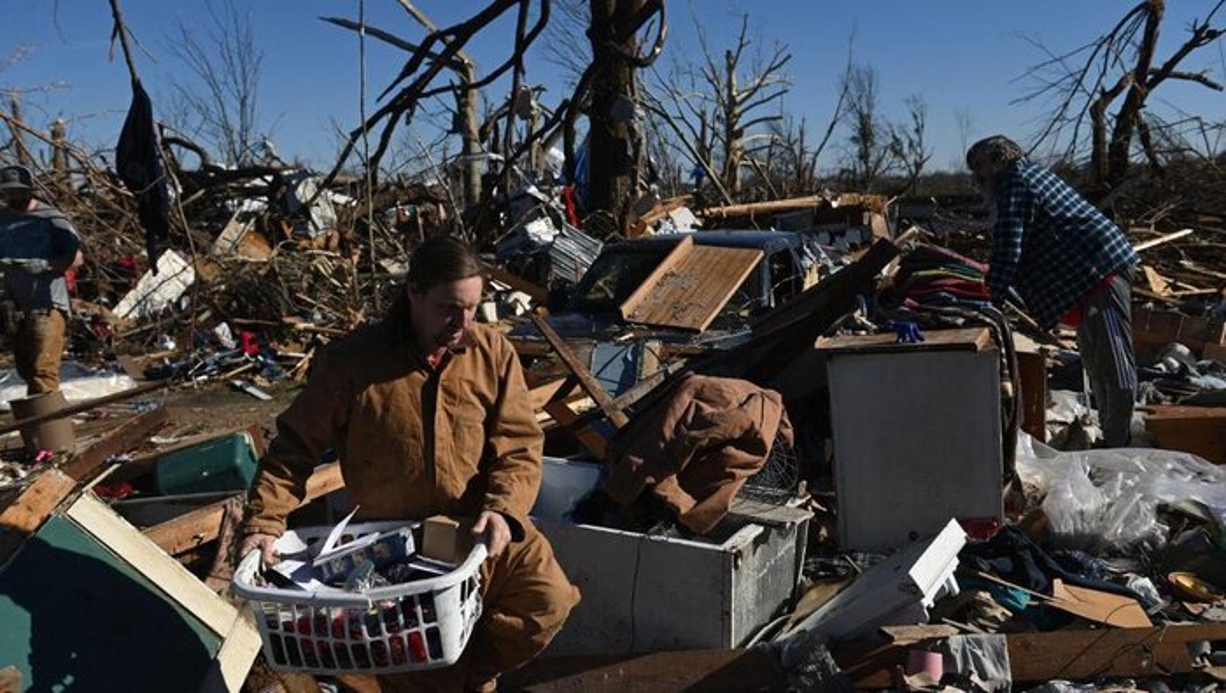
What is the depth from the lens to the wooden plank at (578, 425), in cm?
495.7
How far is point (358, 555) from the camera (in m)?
2.658
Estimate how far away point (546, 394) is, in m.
5.344
